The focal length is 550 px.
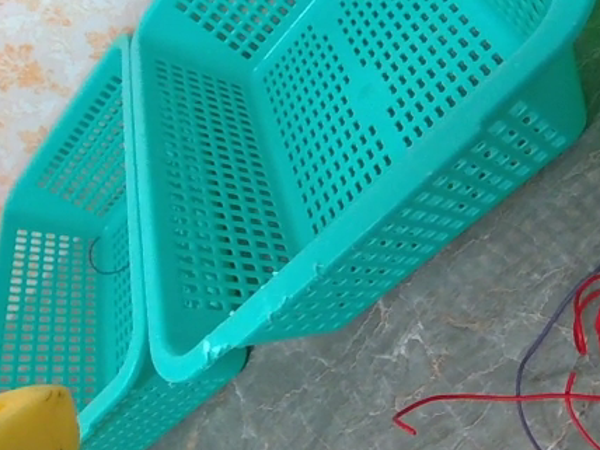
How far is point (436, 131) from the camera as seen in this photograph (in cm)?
18.6

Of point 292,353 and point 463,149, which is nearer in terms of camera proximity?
point 463,149

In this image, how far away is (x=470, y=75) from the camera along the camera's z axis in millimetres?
316

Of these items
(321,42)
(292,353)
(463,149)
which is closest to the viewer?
(463,149)

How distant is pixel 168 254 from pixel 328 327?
102 mm

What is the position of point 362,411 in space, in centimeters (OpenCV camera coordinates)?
(3.5, 10.5, 30.9)

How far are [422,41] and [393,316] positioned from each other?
18.3cm

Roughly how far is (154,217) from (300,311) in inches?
4.58

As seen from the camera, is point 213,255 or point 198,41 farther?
point 198,41

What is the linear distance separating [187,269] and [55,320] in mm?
291

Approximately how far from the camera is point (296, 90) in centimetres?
45.1

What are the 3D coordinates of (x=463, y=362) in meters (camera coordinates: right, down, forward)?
(0.082, 0.069, 0.272)

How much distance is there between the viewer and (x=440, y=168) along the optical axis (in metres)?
0.185

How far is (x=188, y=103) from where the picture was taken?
1.454 ft

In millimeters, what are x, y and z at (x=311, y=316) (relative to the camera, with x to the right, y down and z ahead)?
(7, 48, 292)

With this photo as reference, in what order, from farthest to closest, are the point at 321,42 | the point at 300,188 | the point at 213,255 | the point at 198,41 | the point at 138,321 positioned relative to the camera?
the point at 198,41 → the point at 321,42 → the point at 300,188 → the point at 213,255 → the point at 138,321

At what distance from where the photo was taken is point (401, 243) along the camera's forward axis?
10.31 inches

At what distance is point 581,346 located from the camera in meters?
0.230

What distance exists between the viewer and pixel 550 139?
0.236 m

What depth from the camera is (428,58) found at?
1.134 ft

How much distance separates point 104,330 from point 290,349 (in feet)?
0.900

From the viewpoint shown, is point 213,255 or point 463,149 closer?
point 463,149

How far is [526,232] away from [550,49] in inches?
4.85
